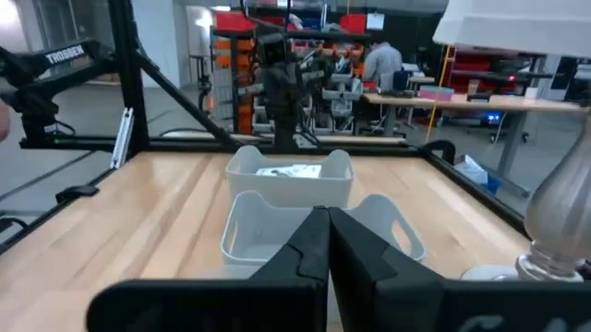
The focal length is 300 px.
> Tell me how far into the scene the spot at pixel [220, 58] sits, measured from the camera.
262.7 cm
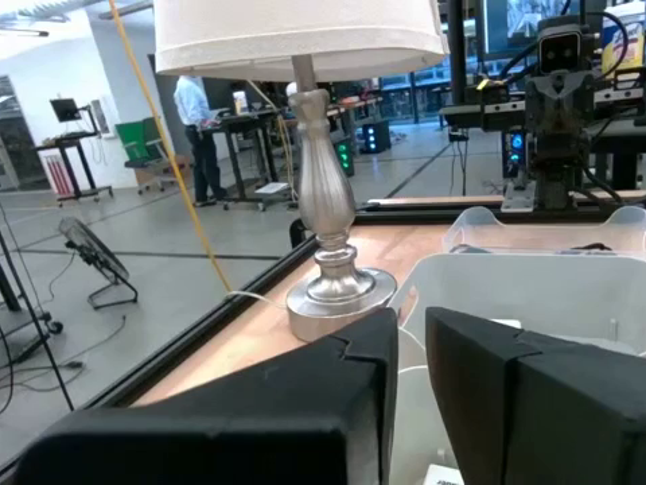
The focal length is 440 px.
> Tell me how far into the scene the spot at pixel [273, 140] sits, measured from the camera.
528.1 cm
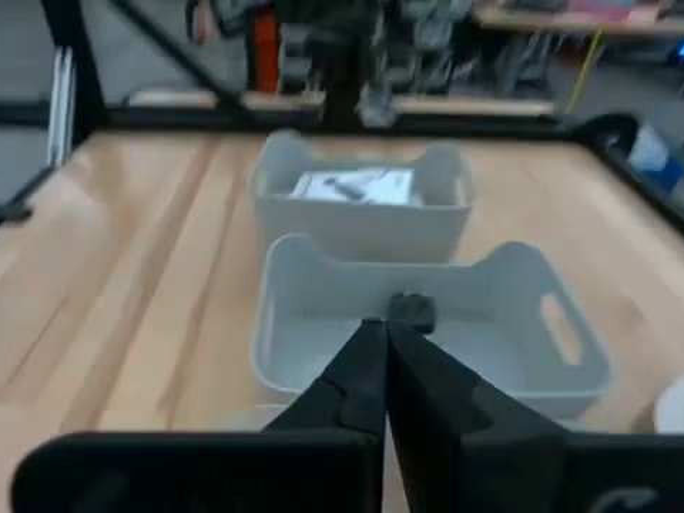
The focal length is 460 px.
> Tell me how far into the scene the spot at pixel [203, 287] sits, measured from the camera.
39.6 cm
